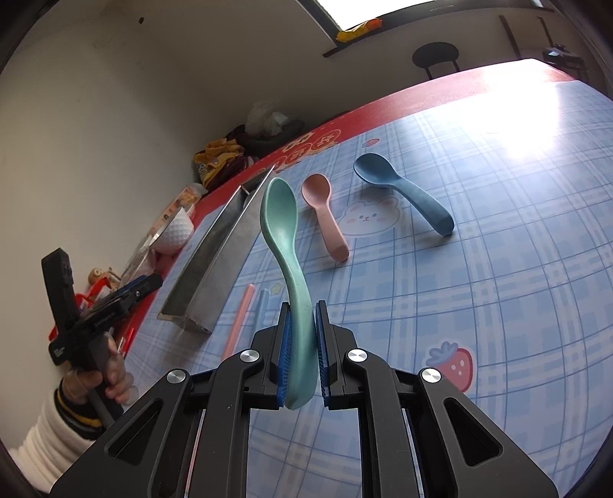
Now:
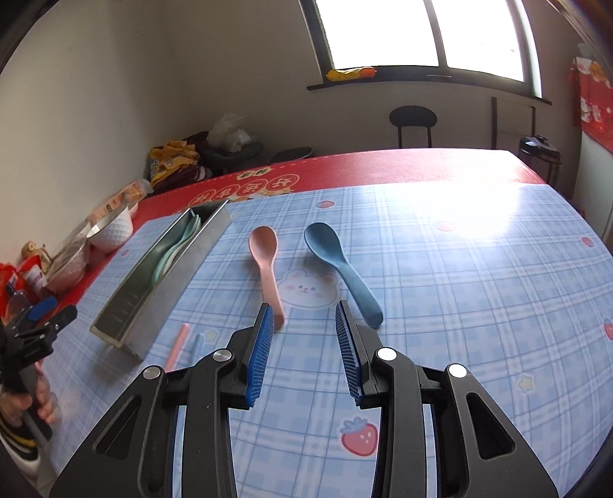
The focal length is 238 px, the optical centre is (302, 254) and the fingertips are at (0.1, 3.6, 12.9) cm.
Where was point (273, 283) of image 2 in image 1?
[332, 222]
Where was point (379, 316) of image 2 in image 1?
[449, 221]
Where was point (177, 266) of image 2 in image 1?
[234, 234]
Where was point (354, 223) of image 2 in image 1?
[403, 149]
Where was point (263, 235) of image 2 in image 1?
[313, 181]
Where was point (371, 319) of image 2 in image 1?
[441, 225]
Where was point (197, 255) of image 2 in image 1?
[254, 222]
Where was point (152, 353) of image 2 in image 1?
[219, 324]
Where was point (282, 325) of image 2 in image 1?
[347, 257]
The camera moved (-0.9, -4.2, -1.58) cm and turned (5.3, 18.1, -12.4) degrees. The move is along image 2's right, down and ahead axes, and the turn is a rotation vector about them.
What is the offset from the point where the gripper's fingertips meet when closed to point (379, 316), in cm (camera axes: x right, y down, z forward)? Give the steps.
Match in image 1: (449, 221)
Lens distortion: too large to triangulate
Depth ≈ 18.0 cm
Right of the camera ≈ 6.2 cm
Down from the camera ≈ 5.0 cm
Offset = (right, down, depth) - fingertips = (6.2, 5.0, 18.0) - (0.1, 3.6, 12.9) = (6.1, 1.4, 5.1) cm
Between the fingers? no
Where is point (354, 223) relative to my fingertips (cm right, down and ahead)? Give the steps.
Match in image 1: (403, 149)
Lens distortion: too large to triangulate
Depth ≈ 30.4 cm
Right of the camera ≈ 6.9 cm
Down from the camera ≈ -4.1 cm
Offset = (right, down, depth) - fingertips = (6.9, -4.1, 30.4) - (0.1, 3.6, 12.9) = (6.8, -7.7, 17.5) cm
Between the fingers? no
